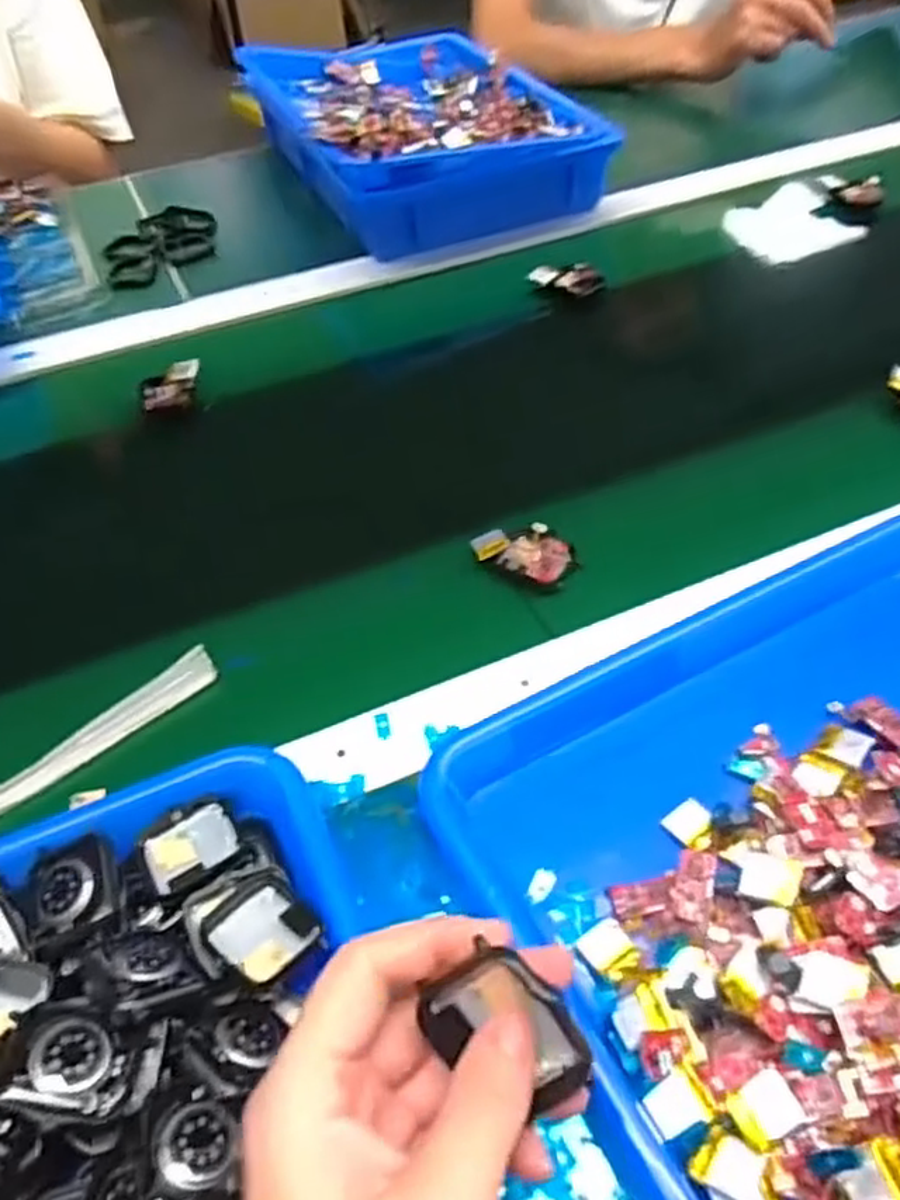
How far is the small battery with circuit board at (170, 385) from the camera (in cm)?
62.2
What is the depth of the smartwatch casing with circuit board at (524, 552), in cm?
49.9
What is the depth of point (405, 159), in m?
0.776
